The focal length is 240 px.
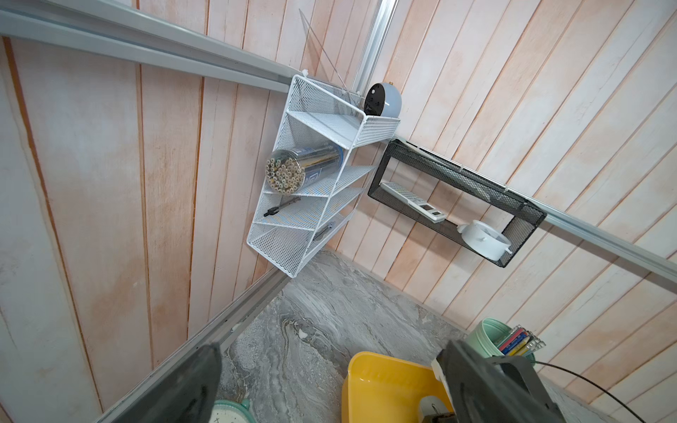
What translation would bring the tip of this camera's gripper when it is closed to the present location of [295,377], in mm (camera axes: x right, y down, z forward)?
(-67, 222, 331)

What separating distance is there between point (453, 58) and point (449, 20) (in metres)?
0.072

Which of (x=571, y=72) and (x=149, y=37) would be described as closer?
(x=149, y=37)

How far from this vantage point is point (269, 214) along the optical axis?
0.461 metres

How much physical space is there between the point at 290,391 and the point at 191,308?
223 mm

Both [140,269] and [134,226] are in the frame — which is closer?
[134,226]

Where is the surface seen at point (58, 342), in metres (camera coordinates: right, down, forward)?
(-0.291, 0.125, 0.250)

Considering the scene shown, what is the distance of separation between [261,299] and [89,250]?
0.353 metres

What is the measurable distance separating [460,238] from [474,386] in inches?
19.89

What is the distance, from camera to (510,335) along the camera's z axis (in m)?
0.469

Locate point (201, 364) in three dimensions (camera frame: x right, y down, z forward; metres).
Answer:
(-0.047, 0.049, 0.084)

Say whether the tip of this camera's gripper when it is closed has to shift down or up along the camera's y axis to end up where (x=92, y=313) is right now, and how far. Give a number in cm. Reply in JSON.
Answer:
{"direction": "down", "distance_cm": 5.5}

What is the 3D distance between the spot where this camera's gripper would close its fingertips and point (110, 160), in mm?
264

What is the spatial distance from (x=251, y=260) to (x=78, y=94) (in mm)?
417

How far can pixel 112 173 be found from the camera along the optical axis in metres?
0.228

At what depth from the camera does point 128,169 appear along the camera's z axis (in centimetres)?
24.0

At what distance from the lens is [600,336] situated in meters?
0.584

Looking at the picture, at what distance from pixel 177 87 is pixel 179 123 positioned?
0.036 m

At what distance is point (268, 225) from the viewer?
1.639ft

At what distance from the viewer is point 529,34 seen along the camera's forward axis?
48.2 centimetres

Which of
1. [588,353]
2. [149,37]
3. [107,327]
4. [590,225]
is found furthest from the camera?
[588,353]

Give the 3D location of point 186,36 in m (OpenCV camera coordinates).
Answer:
(-0.130, -0.150, 0.211)

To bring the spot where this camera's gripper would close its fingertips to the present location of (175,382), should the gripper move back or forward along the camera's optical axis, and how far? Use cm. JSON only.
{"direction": "back", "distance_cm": 2.4}

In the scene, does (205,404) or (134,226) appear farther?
(134,226)

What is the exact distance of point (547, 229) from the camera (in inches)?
22.18

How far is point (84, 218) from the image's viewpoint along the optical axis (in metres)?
0.223

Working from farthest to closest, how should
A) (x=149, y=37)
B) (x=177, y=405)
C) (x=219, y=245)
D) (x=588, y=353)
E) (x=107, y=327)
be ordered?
(x=588, y=353) → (x=219, y=245) → (x=107, y=327) → (x=149, y=37) → (x=177, y=405)
